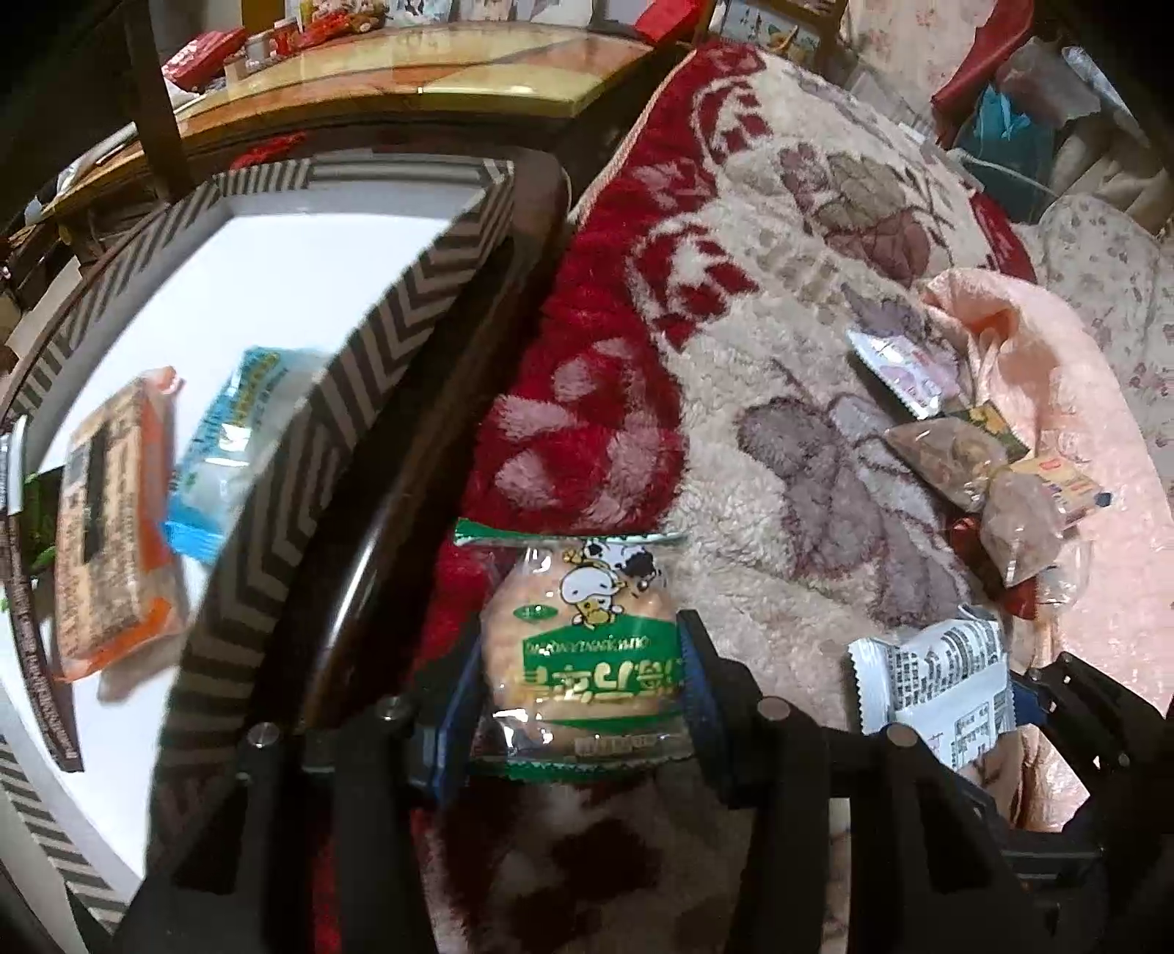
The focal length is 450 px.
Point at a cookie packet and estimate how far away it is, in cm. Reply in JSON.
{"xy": [580, 643], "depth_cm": 9.8}
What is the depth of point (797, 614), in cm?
13.9
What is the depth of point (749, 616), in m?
0.138
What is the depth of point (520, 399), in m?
0.168
